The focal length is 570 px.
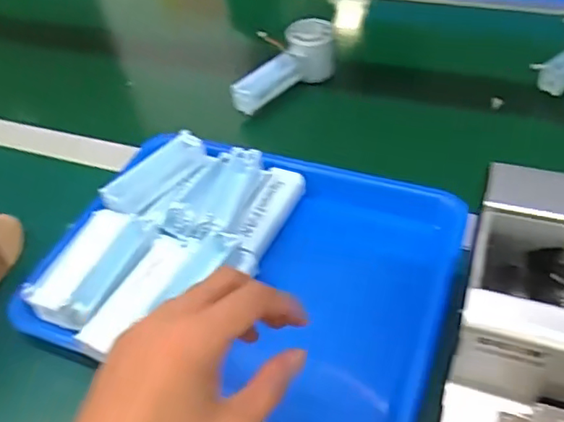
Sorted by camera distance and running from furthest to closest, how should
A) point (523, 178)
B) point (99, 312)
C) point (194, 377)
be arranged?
point (99, 312), point (523, 178), point (194, 377)

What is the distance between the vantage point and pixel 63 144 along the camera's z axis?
176.2 cm

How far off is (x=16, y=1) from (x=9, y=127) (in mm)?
619

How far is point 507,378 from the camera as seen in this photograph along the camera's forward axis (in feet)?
1.117

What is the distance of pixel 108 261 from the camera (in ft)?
1.477

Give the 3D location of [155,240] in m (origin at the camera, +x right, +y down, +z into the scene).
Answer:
(-0.105, 0.024, 0.470)

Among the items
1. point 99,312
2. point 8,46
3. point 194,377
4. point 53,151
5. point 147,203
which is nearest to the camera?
point 194,377

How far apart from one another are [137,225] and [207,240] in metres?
0.064

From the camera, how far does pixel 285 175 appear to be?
543 millimetres

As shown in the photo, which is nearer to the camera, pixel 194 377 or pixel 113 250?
pixel 194 377

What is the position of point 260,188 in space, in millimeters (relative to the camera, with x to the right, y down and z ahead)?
(-20, -21, 534)

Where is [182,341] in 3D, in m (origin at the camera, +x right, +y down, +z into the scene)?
(-0.048, 0.063, 0.274)

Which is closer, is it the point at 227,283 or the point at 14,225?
the point at 227,283

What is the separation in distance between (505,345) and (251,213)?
269 mm

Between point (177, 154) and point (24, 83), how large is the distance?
1.967 meters

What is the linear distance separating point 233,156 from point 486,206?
256 millimetres

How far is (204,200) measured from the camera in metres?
0.498

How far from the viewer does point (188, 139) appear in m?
0.542

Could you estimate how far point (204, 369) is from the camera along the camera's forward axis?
0.893 feet

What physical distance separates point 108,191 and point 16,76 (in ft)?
6.383

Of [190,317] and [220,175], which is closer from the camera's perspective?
[190,317]

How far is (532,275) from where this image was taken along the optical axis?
1.254 feet

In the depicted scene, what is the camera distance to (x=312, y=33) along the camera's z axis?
67.6 cm
